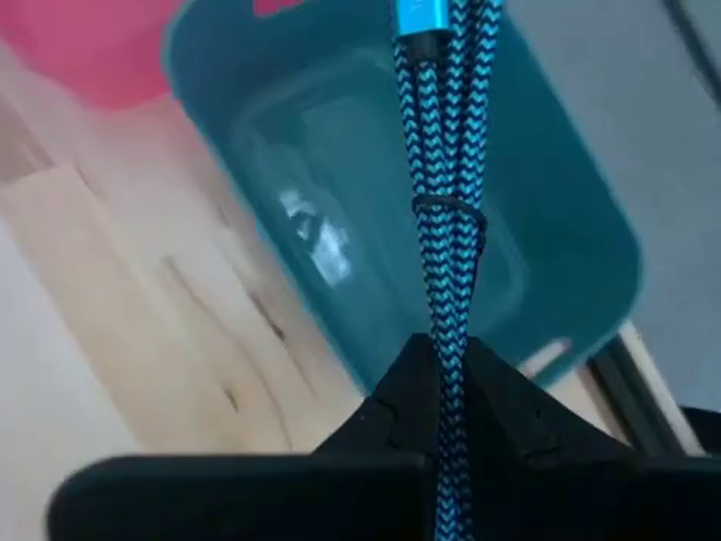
<question>What's the camera depth reading for the teal plastic bin at (521,257)? A rough figure will do.</question>
<answer>264 millimetres</answer>
<question>Which is closer to where the photo was taken from, the point at (702,250) or the point at (45,406)?</question>
<answer>The point at (45,406)</answer>
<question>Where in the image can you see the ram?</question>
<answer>I can't spot any ram.</answer>
